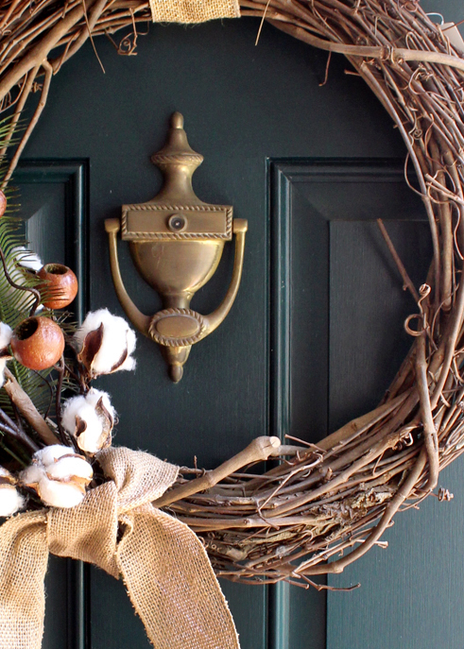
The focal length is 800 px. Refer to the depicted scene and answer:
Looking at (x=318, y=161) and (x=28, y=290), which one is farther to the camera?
(x=318, y=161)

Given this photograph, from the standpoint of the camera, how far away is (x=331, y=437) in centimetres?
71

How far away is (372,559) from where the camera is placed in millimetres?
765

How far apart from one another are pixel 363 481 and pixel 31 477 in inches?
10.5

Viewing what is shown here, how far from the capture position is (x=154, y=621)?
64 centimetres

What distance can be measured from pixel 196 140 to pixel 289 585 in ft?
1.36

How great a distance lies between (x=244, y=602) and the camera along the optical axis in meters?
0.76

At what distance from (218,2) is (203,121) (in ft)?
0.37

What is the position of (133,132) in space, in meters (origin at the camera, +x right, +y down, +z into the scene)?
(-0.09, -0.17, 0.71)

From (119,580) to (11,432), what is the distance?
0.22 m

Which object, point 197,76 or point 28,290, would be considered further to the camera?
point 197,76

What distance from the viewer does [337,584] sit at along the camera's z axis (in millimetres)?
768

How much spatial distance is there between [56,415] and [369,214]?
1.07 feet

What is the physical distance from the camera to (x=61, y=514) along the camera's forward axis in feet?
1.98

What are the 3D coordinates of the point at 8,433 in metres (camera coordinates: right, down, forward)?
(-0.17, 0.08, 0.61)

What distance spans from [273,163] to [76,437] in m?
0.30

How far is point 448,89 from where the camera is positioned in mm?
643

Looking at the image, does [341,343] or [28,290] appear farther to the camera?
[341,343]

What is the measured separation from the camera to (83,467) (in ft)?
1.85

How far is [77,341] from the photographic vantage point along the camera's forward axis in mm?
581

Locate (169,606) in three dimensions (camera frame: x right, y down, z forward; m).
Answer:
(-0.05, 0.22, 0.64)
